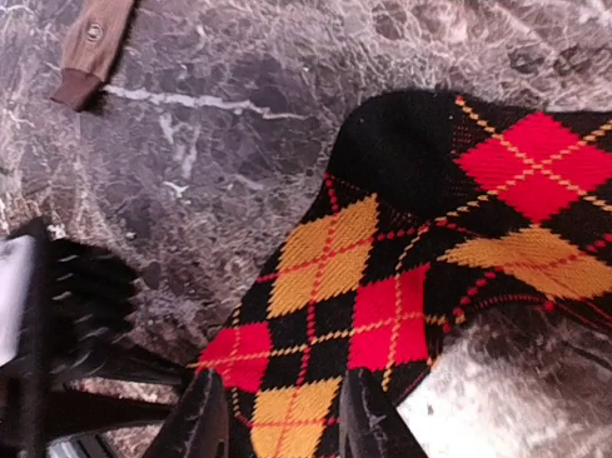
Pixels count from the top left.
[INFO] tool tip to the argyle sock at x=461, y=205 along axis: 59 mm
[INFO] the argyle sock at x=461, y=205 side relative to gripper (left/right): Right
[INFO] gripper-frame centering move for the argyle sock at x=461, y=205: 60 mm to the right / 26 mm up
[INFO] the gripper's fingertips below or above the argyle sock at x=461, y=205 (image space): Below
